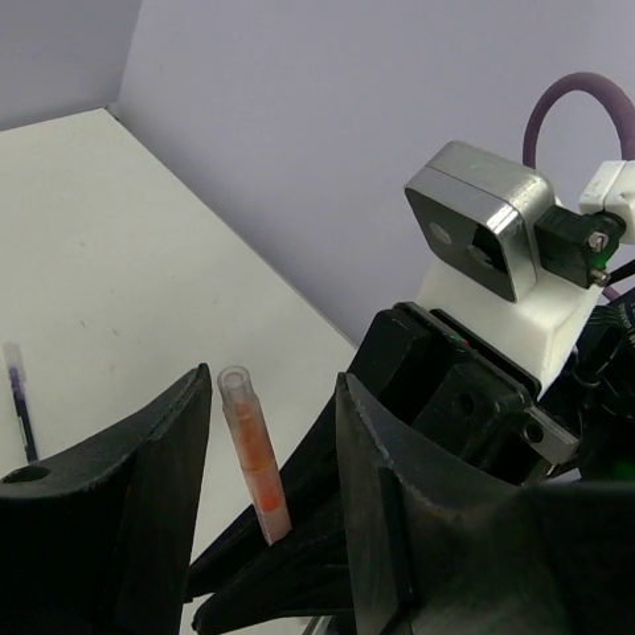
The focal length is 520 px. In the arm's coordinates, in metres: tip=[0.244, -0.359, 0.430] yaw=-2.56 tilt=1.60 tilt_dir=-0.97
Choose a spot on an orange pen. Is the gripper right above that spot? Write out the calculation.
Orange pen: pixel (241, 406)
Where the gripper would land: (58, 630)
Error right in the image ≈ -0.012 m (measured in the arm's xy plane; from this camera angle, the point appears right of the landing spot)
Error up in the image ≈ -0.015 m (measured in the arm's xy plane; from this camera angle, the point appears above the landing spot)
Image right, in the arm's axes = (cos(yaw), sin(yaw)) = (cos(-2.56), sin(-2.56)) = (-0.836, -0.549)
Image up, in the arm's axes = (-sin(yaw), cos(yaw)) = (0.549, -0.836)
Move = error right × image right + error up × image up = -0.012 × (-0.836, -0.549) + (-0.015) × (0.549, -0.836) = (0.002, 0.019) m
New position = tip + move = (0.244, -0.359) + (0.002, 0.019) = (0.246, -0.340) m
Length of the move = √(0.002² + 0.019²) = 0.019 m
Lined up (within 0.02 m)? 0.019 < 0.02, so yes
